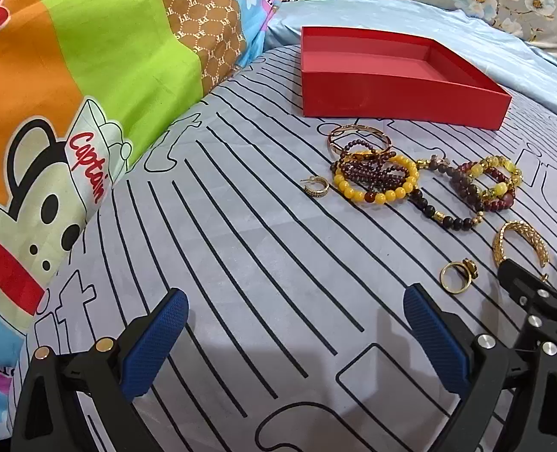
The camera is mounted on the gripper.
the point at (398, 28) depth value - 39.7 cm
the point at (479, 58) camera range - 32.5 cm
range offset the point at (160, 86) behind the point at (243, 261) - 8.8 cm
